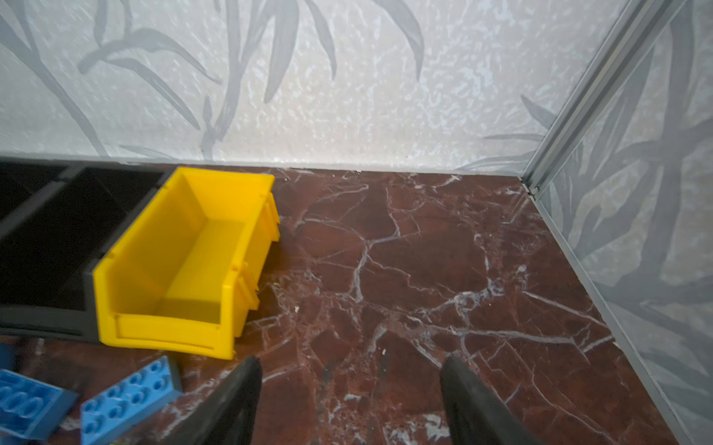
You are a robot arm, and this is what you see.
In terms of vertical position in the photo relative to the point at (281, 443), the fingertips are further up.
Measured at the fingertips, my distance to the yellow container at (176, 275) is 11.5 in.
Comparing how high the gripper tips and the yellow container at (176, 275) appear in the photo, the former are lower.
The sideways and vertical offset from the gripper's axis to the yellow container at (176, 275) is 8.2 in left and 3.9 in down.
